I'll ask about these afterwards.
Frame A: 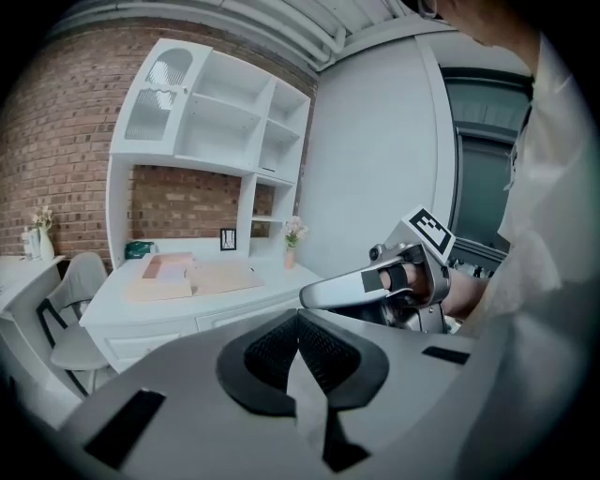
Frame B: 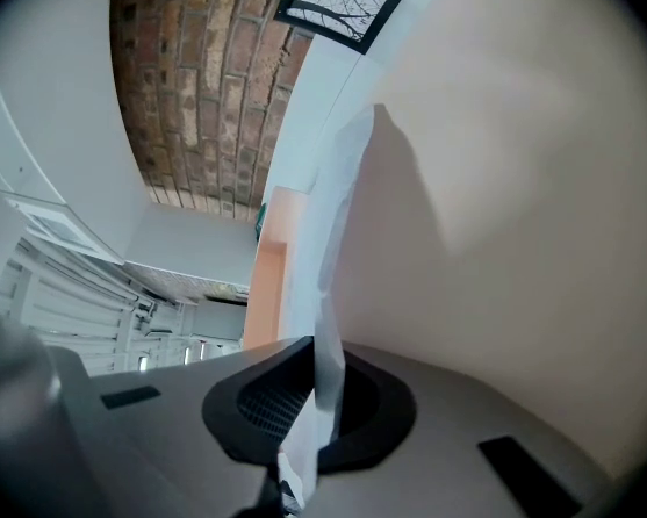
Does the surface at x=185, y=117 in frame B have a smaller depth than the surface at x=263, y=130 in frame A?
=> yep
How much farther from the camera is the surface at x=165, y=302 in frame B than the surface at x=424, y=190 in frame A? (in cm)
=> 215.3 centimeters
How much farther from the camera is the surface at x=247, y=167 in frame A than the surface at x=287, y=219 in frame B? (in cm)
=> 38.7 centimeters
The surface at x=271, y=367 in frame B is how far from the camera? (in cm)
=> approximately 7.0 centimeters
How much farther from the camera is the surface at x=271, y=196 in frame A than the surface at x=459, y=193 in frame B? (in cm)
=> 103.4 centimeters
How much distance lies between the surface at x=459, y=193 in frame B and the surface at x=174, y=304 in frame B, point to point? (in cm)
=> approximately 462.8 centimeters
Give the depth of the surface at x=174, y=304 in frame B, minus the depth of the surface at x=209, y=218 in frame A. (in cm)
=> 221.5 centimeters
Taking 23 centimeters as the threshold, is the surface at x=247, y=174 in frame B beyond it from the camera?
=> yep
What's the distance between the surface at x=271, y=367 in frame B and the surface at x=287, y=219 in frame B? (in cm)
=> approximately 25.0 centimeters
